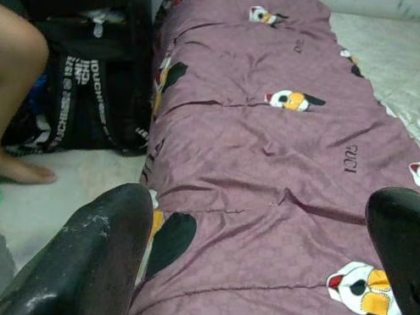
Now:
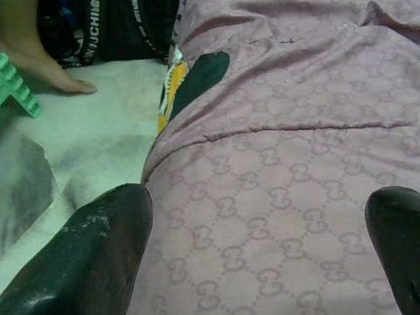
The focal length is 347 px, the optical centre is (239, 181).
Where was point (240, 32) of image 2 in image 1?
[202, 199]
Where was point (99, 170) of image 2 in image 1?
hidden
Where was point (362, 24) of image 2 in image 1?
[281, 201]
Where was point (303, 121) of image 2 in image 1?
[244, 284]
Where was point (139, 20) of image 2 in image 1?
[104, 122]
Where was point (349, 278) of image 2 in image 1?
out of view
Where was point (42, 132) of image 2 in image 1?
[4, 220]
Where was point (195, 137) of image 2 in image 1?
[177, 292]
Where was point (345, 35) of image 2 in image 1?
[270, 211]
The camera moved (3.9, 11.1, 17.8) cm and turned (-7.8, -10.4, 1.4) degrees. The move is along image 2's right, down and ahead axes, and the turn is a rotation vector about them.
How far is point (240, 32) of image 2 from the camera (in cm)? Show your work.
In image 1: (202, 199)
Lens distortion: small
Corrected for the turn = (202, 199) rotated by (7.8, 10.4, -1.4) degrees = (265, 152)
Parallax in y = 152 - 32 = 120 px
Pixels from centre = 152 - 181 = -29 px
Depth = (focal length · move down - pixels from centre · move ahead) / parallax = (347 · 11.1 - (-29) · 17.8) / 120 = (3851.7 - (-516.2)) / 120 = 4367.9 / 120 = 36.4 cm
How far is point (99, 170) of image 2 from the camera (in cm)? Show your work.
In image 1: hidden, so can't triangulate
Estimated depth ≈ 81.9 cm
